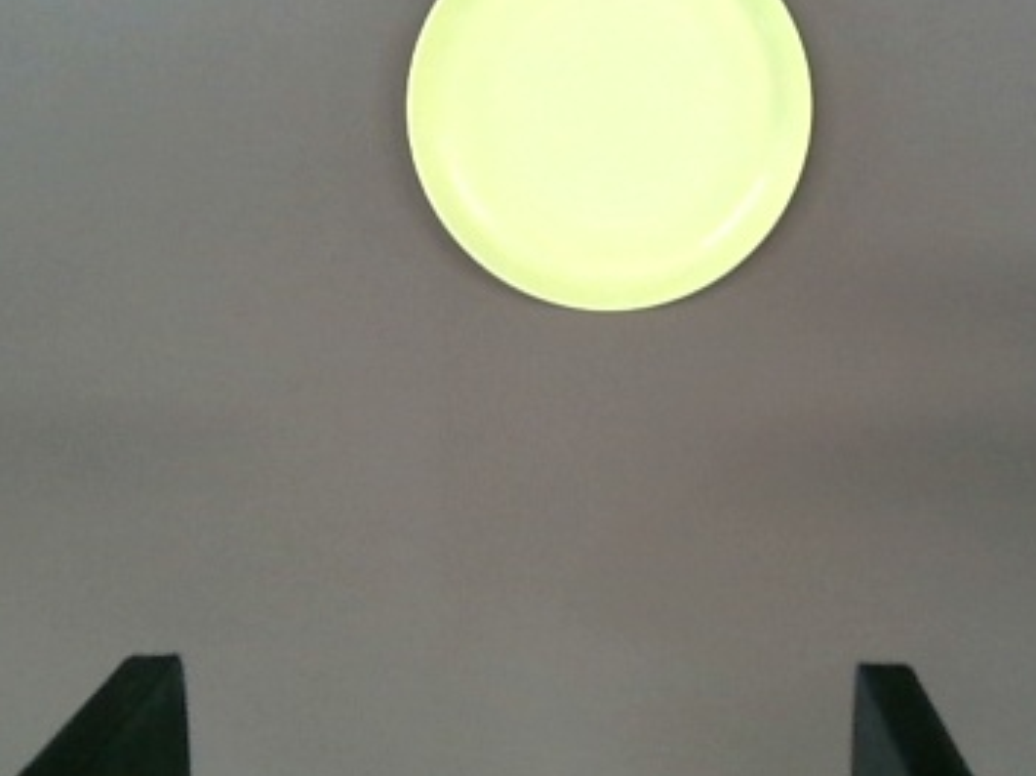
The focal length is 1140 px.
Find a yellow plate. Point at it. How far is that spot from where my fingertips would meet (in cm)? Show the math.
Where the fingertips would meet: pixel (532, 692), depth: about 16.4 cm
Yellow plate: pixel (610, 106), depth: about 53.0 cm
Ahead = object depth - fingertip depth = 53.0 - 16.4 = 36.6 cm
Right of the fingertips: about 1.2 cm
Down from the fingertips: about -14.1 cm
Straight-line distance = sqrt(ahead^2 + right^2 + down^2) = sqrt(36.6^2 + 1.2^2 + (-14.1)^2) = 39.2 cm
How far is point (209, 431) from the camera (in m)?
0.572
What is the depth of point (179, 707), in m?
0.149
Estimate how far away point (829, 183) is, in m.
0.542
